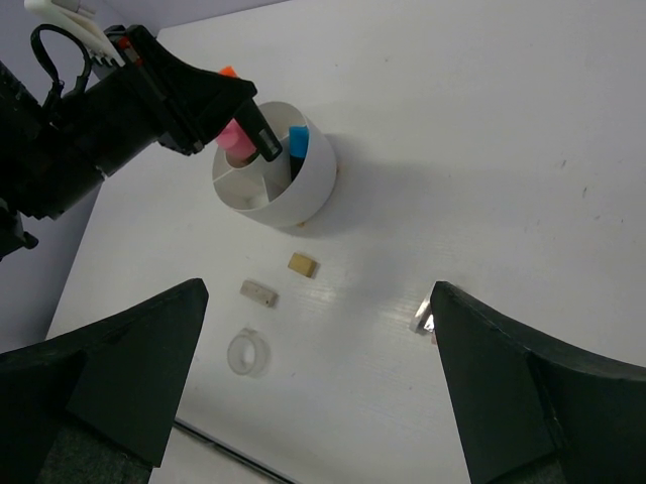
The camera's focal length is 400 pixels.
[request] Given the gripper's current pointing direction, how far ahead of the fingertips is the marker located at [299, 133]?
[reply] About 30.2 cm.
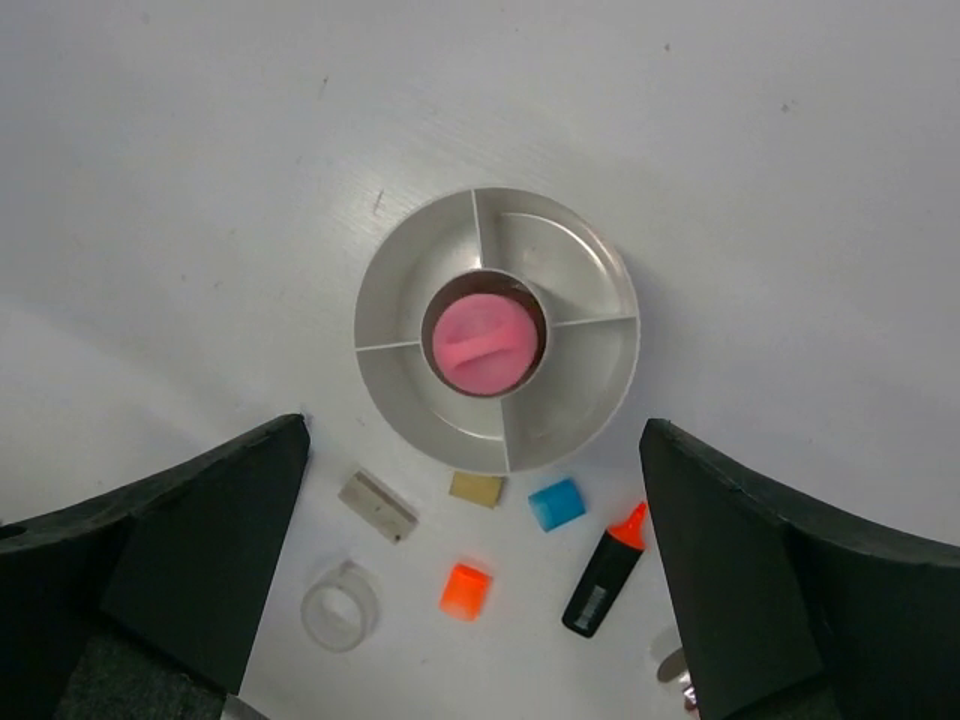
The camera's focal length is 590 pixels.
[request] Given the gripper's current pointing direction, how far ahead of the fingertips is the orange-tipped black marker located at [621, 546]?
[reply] About 6.8 cm.
